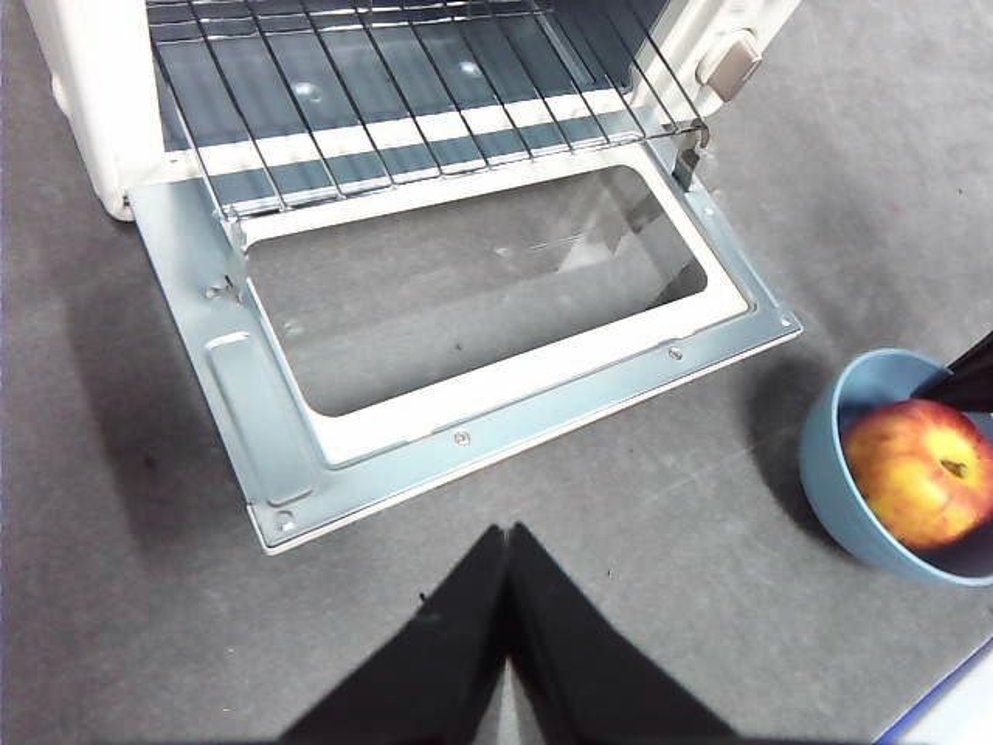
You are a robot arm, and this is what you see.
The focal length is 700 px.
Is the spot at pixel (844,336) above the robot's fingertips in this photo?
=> Yep.
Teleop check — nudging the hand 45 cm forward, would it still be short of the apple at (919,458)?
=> nope
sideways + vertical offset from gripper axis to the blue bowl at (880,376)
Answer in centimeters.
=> Shift 20.8 cm right and 7.0 cm down.
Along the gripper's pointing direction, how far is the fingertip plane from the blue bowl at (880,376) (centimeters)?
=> About 26.8 cm.
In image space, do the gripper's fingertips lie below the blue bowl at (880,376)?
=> Yep.
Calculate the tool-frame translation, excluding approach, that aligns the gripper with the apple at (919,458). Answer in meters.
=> Go 0.200 m right and 0.090 m down.
